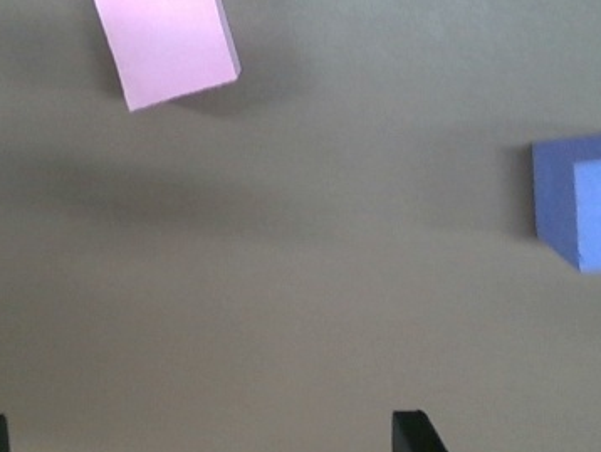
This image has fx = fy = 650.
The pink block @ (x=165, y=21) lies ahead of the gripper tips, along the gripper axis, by 0.183 meters.
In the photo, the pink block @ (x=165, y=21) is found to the left of the gripper.
